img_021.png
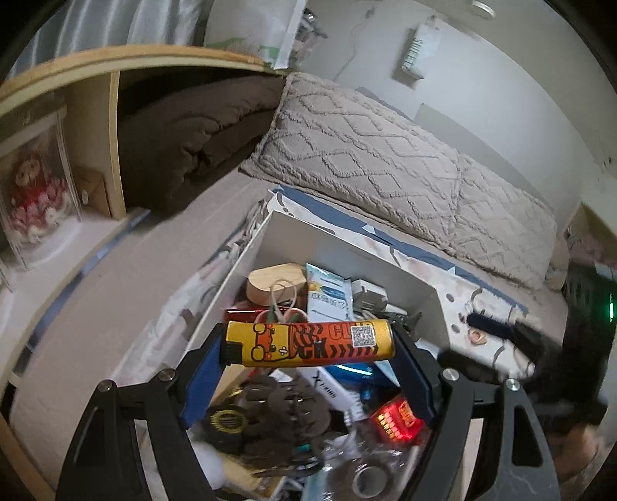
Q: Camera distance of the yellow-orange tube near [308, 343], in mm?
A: 96 mm.
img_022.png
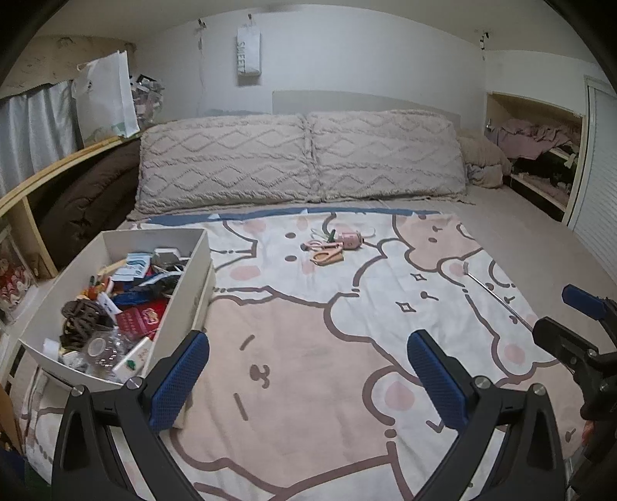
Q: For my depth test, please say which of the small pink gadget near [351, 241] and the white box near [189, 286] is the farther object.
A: The small pink gadget.
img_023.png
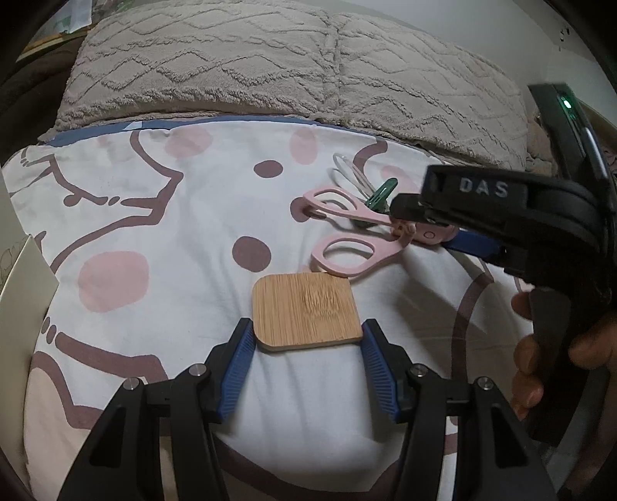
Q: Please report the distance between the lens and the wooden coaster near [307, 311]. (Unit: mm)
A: 115 mm.
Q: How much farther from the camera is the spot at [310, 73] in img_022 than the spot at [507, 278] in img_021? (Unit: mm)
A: 261 mm.
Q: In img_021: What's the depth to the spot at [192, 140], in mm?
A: 308 mm.
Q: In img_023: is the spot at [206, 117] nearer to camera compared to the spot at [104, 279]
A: Nope.
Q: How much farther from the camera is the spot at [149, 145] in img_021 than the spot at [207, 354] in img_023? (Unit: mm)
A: 182 mm.
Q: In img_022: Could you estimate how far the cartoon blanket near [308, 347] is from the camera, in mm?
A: 320 mm.
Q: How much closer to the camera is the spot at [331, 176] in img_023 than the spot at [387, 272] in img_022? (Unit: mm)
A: 258 mm.
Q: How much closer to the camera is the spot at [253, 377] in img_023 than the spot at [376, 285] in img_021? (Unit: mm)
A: 235 mm.
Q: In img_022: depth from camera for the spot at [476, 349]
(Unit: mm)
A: 286 mm.
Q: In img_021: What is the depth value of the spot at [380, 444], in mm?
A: 157 mm.
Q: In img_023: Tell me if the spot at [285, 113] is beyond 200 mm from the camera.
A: Yep.
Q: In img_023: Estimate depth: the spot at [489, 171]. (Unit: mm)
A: 63 mm.
